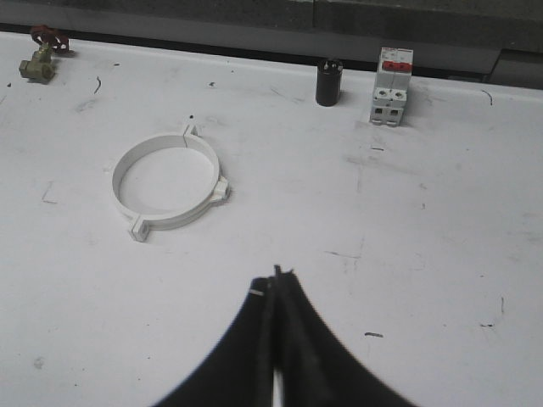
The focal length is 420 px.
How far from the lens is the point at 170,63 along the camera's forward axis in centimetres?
59.2

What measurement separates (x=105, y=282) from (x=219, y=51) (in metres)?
0.363

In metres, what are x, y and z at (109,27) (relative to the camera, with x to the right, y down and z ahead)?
(-0.234, -0.243, 0.616)

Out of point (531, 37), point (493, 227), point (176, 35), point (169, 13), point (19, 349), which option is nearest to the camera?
point (19, 349)

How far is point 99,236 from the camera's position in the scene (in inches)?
17.11

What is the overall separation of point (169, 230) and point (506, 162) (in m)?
0.373

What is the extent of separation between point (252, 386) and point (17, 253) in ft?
1.453

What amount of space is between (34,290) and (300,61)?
42.6 cm

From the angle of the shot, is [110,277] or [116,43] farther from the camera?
[116,43]

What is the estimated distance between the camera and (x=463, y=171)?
458mm

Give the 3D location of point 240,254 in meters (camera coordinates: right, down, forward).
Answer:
(-0.028, 0.061, 0.414)

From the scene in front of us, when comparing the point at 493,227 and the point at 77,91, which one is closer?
the point at 493,227

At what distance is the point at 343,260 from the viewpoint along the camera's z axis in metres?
0.405

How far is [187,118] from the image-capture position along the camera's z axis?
0.528 meters

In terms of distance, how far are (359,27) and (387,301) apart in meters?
0.325

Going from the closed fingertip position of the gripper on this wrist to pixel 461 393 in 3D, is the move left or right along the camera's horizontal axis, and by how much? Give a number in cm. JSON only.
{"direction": "right", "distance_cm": 15.0}

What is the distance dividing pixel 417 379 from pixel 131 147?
36.9 centimetres

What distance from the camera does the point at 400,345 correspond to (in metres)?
0.356

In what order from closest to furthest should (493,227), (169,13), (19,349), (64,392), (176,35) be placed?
(64,392), (19,349), (493,227), (169,13), (176,35)

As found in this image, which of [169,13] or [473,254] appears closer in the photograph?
[473,254]

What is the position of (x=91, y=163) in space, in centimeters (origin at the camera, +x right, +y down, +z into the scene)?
(-20.9, -3.6, 49.3)

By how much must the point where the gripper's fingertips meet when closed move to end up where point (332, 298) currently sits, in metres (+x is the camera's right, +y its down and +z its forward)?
(0.055, 0.064, 0.267)

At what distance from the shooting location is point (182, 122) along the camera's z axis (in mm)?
525

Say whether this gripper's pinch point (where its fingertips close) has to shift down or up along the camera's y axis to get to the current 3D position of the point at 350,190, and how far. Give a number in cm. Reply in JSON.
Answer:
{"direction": "up", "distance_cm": 3.6}

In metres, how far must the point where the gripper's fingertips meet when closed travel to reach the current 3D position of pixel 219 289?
0.289

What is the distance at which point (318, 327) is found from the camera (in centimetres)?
8.5

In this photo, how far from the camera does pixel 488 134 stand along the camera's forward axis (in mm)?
486
